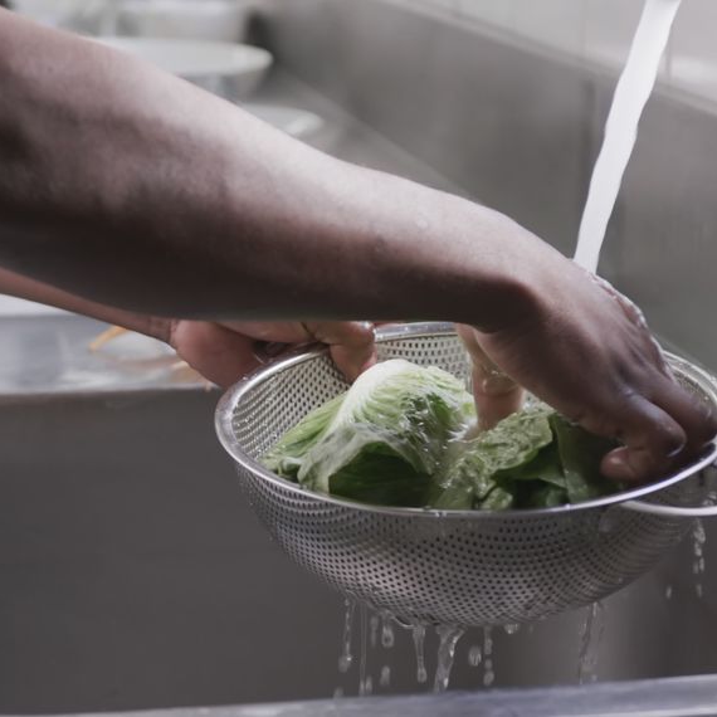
From the look of it, the green lettuce at (435, 447) is 1.169 meters from the camera.
From the look of it, the metal colander is 1.069 meters from the camera.
From the look of it, the spot at (623, 532) is 1.094 meters from the camera.
From the look of it, the spot at (667, 264) is 1.517 meters from the camera.
From the look of it, the spot at (49, 89) is 0.912 meters from the camera.
From the look of it, the spot at (118, 489) is 1.525 meters from the camera.
